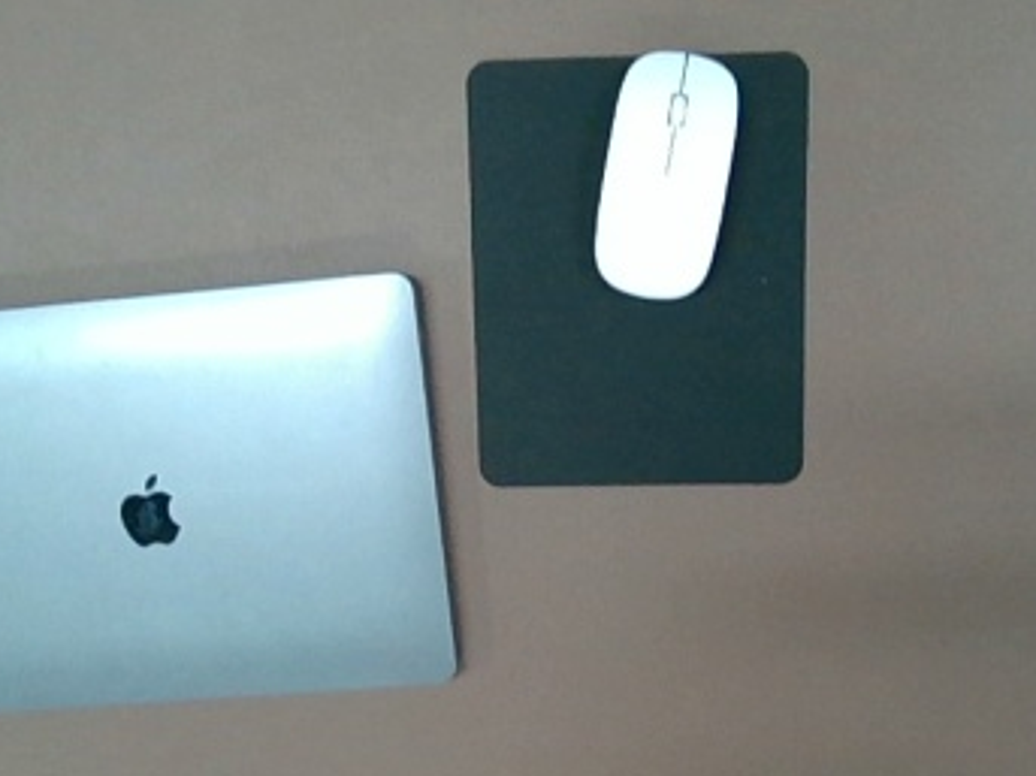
> How wide does the hand have to open to take the white mouse at (678, 113)? Write numbers in words.
six centimetres
> Please estimate how far the white mouse at (678, 113) lies from the silver laptop at (140, 496). Write numbers in words.
thirty-three centimetres
> I want to know how far the white mouse at (678, 113) is from the camera. Write numbers in words.
fifty-four centimetres
> What's the real length of the white mouse at (678, 113), longest dimension? Write numbers in words.
eleven centimetres
